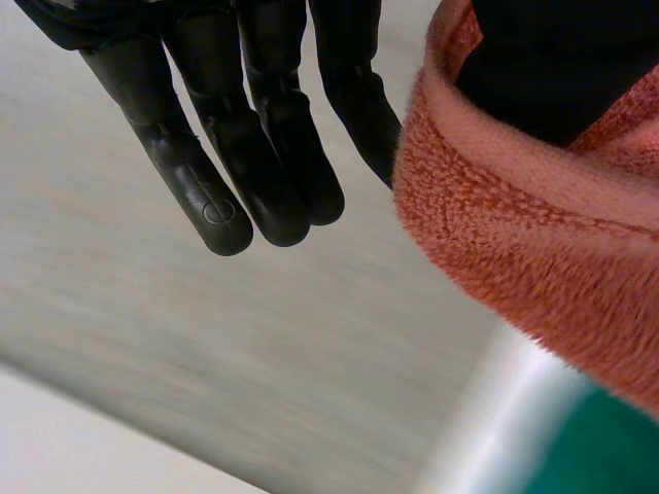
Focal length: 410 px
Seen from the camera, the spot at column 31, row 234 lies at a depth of 49.0 cm.
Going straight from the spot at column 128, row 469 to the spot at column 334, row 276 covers 35.8 cm.
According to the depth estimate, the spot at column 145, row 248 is 50.1 cm from the camera.
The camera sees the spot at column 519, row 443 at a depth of 53.1 cm.
